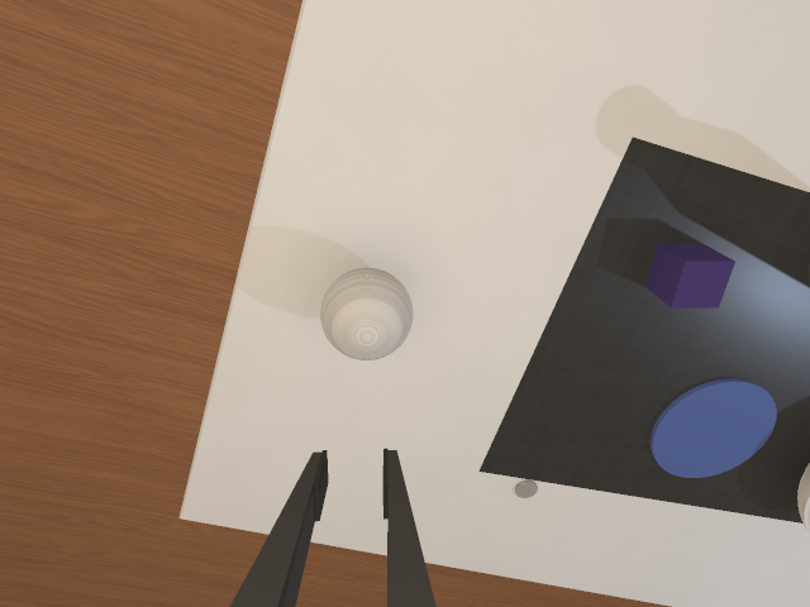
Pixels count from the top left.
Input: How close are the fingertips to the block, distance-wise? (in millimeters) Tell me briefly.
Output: Estimated at 243 millimeters.
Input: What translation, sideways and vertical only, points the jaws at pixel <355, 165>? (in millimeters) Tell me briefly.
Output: Move the gripper 8 millimeters to the left and 112 millimeters up.
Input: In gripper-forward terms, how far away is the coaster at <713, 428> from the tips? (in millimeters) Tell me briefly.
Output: Around 206 millimeters forward.
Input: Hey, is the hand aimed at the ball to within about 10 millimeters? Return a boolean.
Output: false
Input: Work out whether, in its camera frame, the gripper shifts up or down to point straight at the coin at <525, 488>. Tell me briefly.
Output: Direction: down.
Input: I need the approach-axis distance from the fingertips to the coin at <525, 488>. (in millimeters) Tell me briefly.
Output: 218 millimeters or so.
